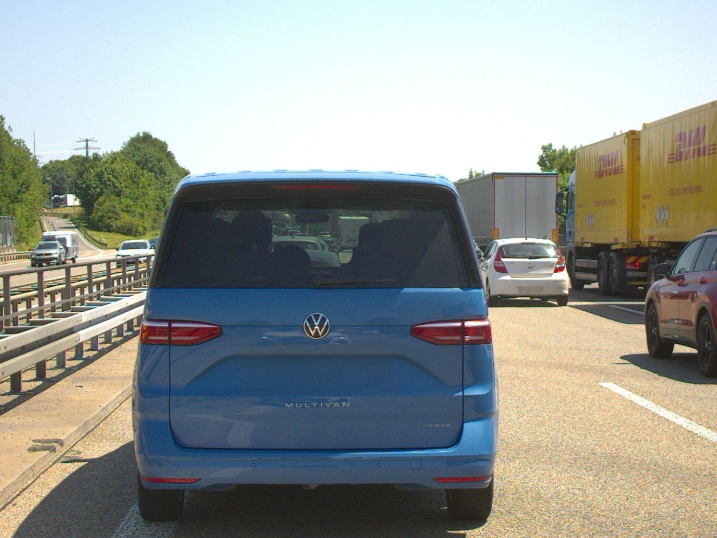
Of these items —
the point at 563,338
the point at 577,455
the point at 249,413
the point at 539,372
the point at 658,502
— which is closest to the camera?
the point at 249,413

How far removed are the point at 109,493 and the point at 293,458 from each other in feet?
7.28

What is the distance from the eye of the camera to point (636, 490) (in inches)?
385

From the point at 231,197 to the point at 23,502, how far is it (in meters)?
2.45

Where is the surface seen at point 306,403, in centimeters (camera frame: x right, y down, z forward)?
(-25, 65, 770)

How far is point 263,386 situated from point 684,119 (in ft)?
86.3

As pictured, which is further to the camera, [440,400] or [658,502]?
[658,502]

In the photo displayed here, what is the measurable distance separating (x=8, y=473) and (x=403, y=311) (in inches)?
131

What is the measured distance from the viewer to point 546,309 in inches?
1280

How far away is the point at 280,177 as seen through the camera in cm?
821

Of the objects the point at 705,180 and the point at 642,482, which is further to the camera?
the point at 705,180

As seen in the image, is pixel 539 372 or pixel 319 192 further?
pixel 539 372

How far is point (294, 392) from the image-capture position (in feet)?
25.4

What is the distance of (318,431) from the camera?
7.68 m

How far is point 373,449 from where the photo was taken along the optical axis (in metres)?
7.72

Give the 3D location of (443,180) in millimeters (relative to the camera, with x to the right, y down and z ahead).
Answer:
(450, -465, 8472)

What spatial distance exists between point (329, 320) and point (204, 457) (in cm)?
90

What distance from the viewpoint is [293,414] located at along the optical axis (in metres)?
7.69

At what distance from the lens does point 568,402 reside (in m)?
14.8

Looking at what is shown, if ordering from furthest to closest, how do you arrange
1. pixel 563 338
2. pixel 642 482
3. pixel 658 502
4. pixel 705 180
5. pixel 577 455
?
1. pixel 705 180
2. pixel 563 338
3. pixel 577 455
4. pixel 642 482
5. pixel 658 502

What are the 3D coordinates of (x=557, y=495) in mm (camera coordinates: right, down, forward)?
(1183, 1342, 9503)

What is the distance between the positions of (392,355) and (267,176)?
44.2 inches

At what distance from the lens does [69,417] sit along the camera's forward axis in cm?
1282
